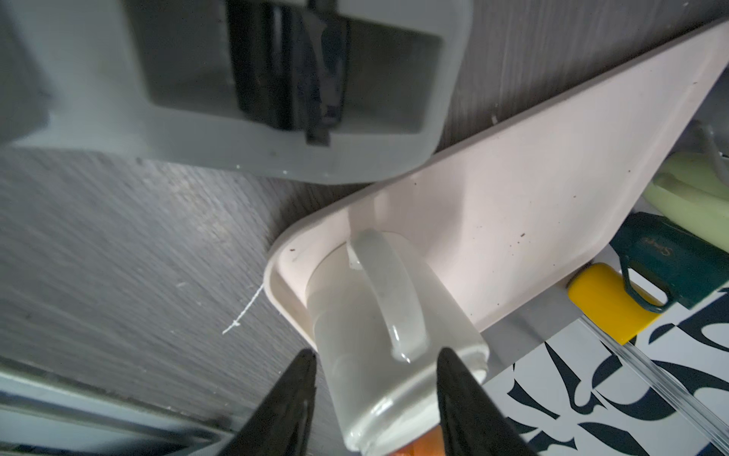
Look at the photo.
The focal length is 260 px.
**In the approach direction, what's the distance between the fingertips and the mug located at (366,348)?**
0.5 in

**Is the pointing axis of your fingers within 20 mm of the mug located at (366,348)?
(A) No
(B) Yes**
(B)

